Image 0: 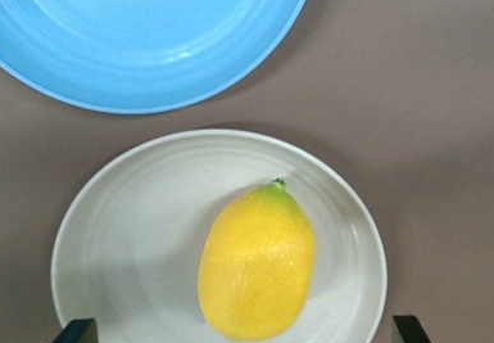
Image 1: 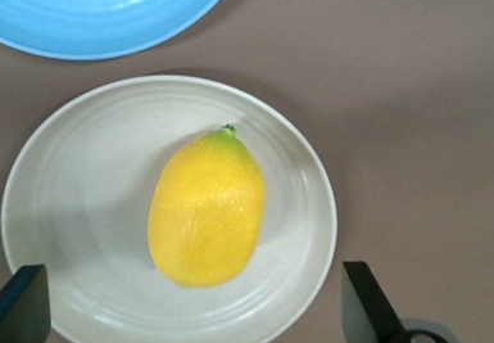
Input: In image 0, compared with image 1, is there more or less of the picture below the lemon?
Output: less
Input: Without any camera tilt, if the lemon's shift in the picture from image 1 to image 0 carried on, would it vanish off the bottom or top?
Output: bottom
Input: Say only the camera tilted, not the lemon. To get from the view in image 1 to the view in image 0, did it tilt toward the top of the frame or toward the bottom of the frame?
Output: toward the top of the frame
